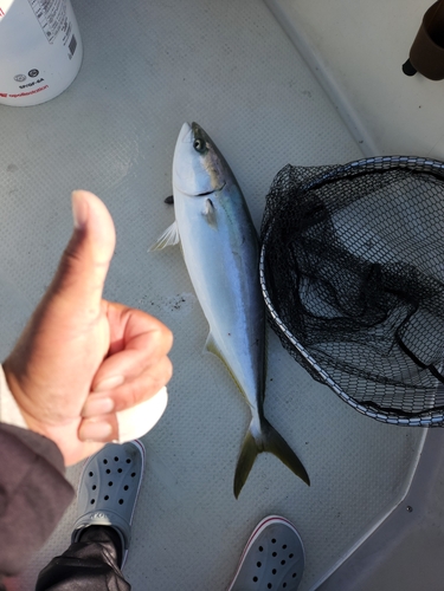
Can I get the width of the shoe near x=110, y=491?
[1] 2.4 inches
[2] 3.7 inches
[2]
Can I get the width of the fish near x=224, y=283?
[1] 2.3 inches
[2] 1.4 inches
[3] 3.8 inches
[3]
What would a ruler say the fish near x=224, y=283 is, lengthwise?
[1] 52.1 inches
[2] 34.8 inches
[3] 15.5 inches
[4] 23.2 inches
[4]
